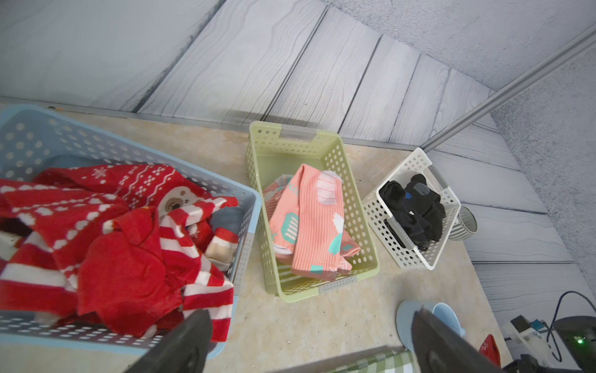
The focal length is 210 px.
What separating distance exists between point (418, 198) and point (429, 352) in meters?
0.546

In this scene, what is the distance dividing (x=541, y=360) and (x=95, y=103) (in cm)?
88.2

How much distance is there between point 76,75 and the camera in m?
0.305

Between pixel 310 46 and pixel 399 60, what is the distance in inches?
8.17

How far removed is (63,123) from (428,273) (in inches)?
29.75

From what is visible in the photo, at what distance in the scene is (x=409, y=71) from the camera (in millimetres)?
474

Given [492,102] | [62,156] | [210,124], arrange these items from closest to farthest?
[62,156] → [210,124] → [492,102]

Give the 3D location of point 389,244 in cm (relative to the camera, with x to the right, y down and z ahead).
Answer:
(20.5, 10.6, 50.8)

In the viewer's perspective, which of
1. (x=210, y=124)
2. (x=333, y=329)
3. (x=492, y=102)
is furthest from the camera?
(x=492, y=102)

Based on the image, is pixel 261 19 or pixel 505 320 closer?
pixel 261 19

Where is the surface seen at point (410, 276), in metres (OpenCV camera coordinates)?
(0.267, 0.187, 0.532)

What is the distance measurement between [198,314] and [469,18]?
594mm

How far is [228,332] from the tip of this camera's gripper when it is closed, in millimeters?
195

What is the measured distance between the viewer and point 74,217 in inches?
8.28

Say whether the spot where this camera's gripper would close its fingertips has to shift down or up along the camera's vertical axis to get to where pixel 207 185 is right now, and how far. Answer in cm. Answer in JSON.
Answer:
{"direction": "up", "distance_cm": 6.7}

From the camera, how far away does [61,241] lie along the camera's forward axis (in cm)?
20.0

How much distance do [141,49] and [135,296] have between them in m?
0.312

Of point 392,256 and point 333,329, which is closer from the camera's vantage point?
point 333,329

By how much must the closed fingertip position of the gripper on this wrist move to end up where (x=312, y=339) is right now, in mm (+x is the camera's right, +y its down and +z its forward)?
(12, 182, 272)

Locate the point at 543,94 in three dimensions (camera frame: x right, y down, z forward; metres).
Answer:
(0.657, -0.268, 0.577)

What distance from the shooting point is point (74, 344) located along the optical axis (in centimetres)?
19.3

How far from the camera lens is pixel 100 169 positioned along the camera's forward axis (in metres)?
0.272

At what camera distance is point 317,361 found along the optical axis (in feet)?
1.175

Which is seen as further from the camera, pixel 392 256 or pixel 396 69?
pixel 392 256

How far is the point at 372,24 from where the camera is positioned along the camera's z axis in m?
0.360

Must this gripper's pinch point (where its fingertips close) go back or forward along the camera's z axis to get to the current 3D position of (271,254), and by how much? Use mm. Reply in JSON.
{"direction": "forward", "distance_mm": 212}

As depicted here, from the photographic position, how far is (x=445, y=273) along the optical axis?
602mm
